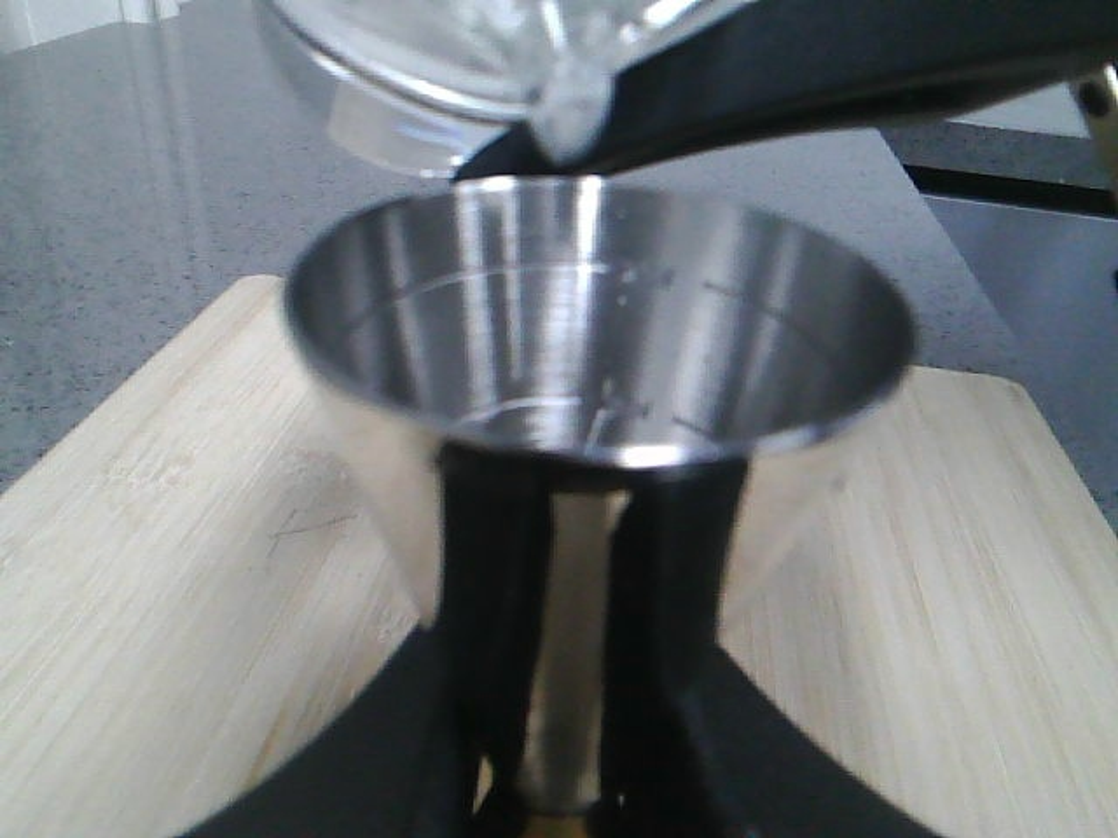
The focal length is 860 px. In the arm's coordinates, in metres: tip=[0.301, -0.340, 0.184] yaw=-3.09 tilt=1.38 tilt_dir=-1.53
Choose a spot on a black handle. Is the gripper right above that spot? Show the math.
Black handle: pixel (786, 65)
Going straight down, the gripper lands at: (557, 628)
Error right in the picture ≈ 0.018 m
Error up in the picture ≈ 0.004 m
Picture right, in the arm's axes = (cos(yaw), sin(yaw)) = (cos(-3.09), sin(-3.09)) = (-0.999, -0.052)
Picture up, in the arm's axes = (-sin(yaw), cos(yaw)) = (0.052, -0.999)
Move = error right × picture right + error up × picture up = 0.018 × (-0.999, -0.052) + 0.004 × (0.052, -0.999) = (-0.018, -0.005) m
New position = tip + move = (0.301, -0.340) + (-0.018, -0.005) = (0.283, -0.345) m
Distance to move = √((-0.018)² + (-0.005)²) = 0.019 m
Lined up (within 0.02 m)? 0.019 < 0.02, so yes
